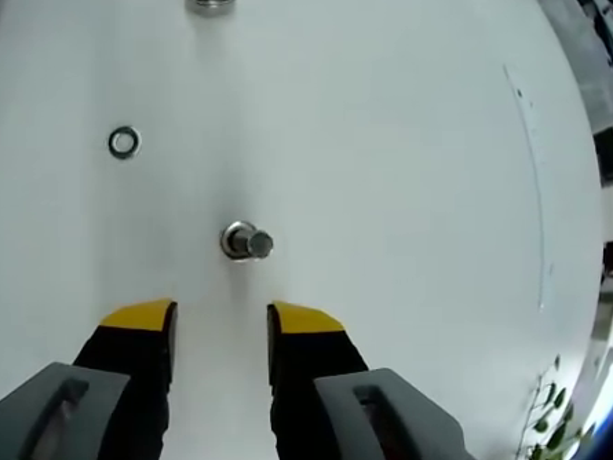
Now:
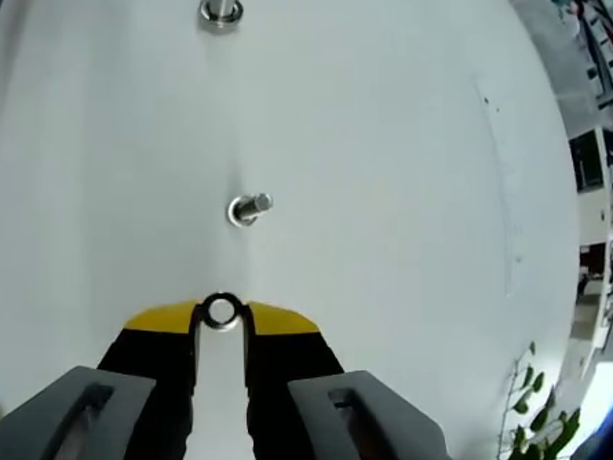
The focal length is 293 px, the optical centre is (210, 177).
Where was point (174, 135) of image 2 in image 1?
[156, 142]
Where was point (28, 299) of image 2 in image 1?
[3, 329]
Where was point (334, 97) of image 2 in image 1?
[355, 87]
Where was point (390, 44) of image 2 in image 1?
[415, 26]
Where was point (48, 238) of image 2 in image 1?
[18, 265]
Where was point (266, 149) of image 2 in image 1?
[272, 155]
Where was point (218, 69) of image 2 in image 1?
[211, 58]
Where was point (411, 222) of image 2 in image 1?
[446, 238]
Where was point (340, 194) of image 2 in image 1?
[365, 210]
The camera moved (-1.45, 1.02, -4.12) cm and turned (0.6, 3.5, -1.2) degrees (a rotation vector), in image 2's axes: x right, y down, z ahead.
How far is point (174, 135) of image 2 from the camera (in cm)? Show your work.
In image 1: (156, 142)
Lens distortion: small
With the camera's turn undone = (156, 142) rotated by (-0.6, -3.5, 1.2) degrees = (138, 143)
Shift in x = 138 − 174 = -36 px
Pixels from centre = 138 − 210 = -72 px
Depth = (focal length × move right − pixels from centre × move ahead) / shift = (293 × (-1.45) − (-72) × (-4.12)) / (-36) = (-424.85 − 296.64) / (-36) = -721.49 / (-36) = 20.0 cm
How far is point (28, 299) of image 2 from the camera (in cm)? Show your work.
In image 1: (3, 329)
Lens distortion: too large to triangulate
Depth ≈ 16.8 cm
